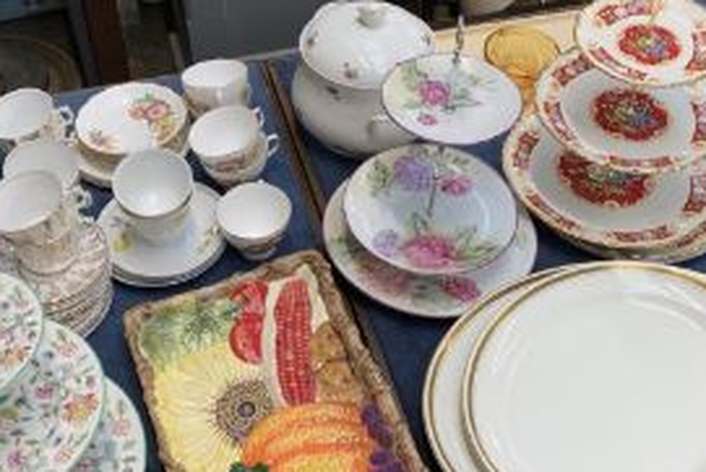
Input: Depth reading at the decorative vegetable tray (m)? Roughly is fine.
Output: 1.5
